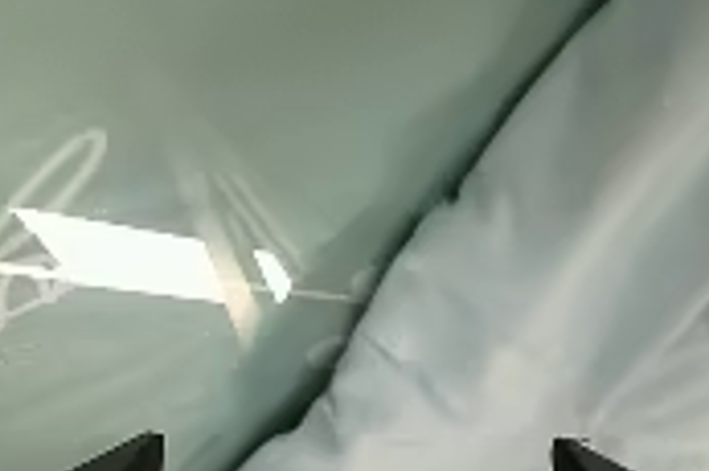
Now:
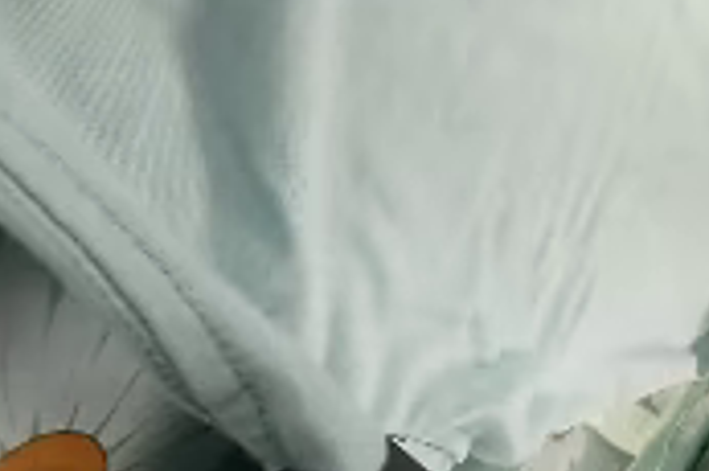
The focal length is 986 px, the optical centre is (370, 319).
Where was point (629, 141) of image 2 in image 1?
out of view
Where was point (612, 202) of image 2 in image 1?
out of view
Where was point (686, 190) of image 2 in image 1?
out of view
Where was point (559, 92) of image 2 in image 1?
out of view
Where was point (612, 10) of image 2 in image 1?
out of view
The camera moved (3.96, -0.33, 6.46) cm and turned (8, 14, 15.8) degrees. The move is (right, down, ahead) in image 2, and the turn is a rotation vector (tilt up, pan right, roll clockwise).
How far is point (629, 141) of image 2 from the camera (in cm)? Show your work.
Match in image 1: out of view, so can't triangulate
Estimated depth ≈ 36.2 cm
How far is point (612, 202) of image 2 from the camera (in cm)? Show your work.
Match in image 1: out of view, so can't triangulate
Estimated depth ≈ 37.4 cm
